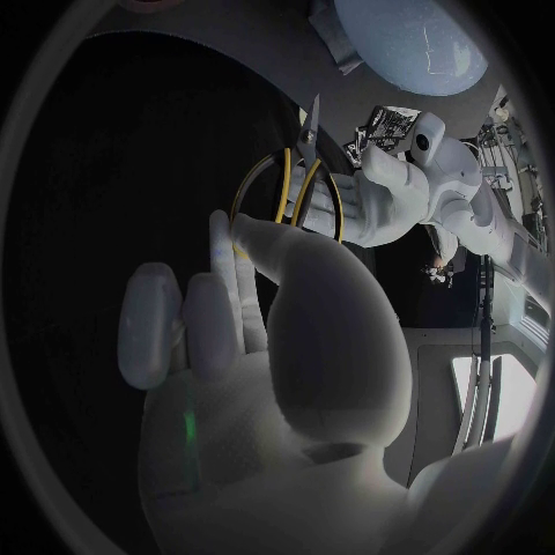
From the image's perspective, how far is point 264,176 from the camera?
58.6 cm

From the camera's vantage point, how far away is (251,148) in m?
0.530

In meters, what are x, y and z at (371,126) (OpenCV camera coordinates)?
(0.298, -0.366, 0.331)

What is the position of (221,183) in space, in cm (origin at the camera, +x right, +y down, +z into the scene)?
(-16.7, -24.1, 44.9)

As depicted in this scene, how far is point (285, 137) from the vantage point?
671 millimetres

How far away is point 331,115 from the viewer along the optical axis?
31.3 centimetres

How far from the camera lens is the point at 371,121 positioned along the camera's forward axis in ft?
1.037

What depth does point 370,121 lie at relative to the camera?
0.319 meters

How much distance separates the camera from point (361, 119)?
32.1 cm

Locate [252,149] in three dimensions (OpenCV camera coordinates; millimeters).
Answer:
(-82, -402, 533)

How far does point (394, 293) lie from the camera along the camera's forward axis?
2021mm

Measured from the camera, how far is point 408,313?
6.223 feet

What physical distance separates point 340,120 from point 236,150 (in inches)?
14.14
